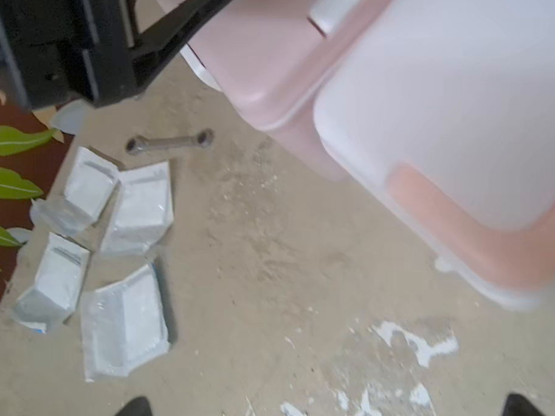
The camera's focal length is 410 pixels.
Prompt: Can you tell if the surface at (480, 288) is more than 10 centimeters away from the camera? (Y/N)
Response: Y

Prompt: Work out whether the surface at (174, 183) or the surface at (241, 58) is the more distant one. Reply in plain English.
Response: That's the surface at (174, 183).

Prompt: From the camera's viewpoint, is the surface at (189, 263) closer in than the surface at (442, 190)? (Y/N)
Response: N

